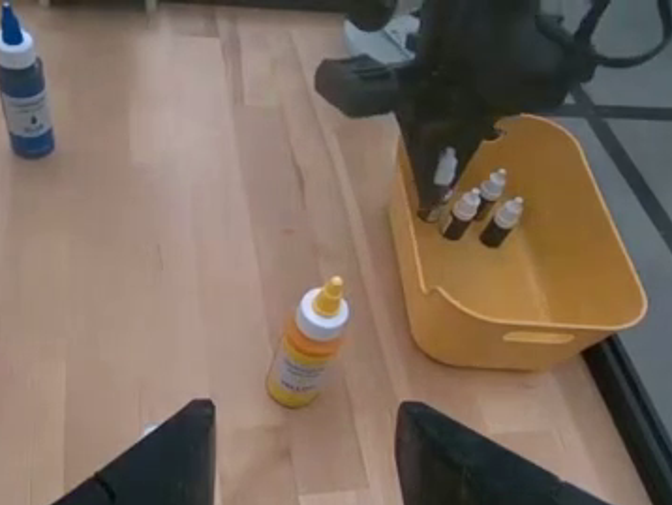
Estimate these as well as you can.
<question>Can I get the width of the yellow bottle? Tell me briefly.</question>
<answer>Something like 31 millimetres.</answer>
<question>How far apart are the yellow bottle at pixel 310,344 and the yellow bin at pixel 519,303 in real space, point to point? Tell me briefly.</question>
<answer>225 millimetres</answer>
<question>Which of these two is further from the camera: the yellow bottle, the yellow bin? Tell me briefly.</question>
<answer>The yellow bin, by depth.</answer>
